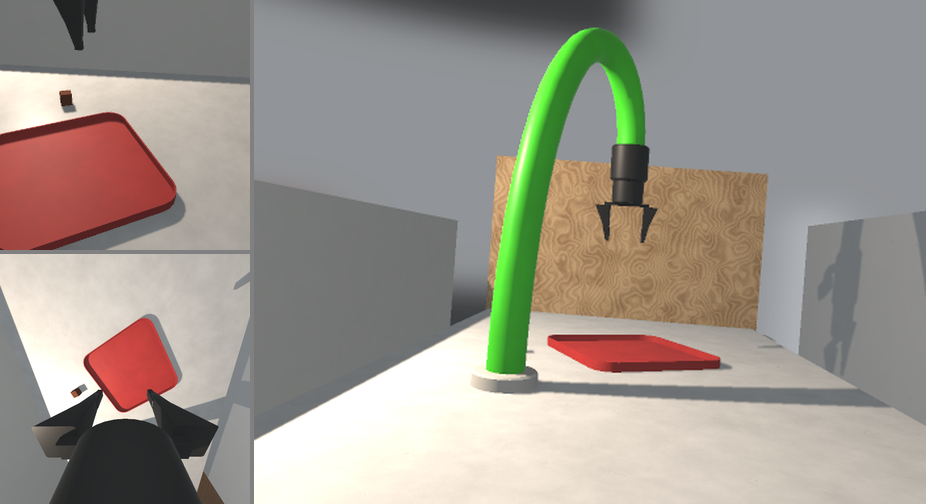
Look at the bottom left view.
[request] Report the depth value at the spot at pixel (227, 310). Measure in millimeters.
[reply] About 281 mm.
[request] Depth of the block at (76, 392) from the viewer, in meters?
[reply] About 0.330 m.
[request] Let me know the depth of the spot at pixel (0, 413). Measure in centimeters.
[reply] About 35.8 cm.
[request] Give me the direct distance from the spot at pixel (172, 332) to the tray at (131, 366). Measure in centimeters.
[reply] About 16.6 cm.
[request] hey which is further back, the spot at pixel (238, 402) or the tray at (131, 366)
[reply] The spot at pixel (238, 402).
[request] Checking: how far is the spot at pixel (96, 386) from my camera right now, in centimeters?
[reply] About 35.3 cm.
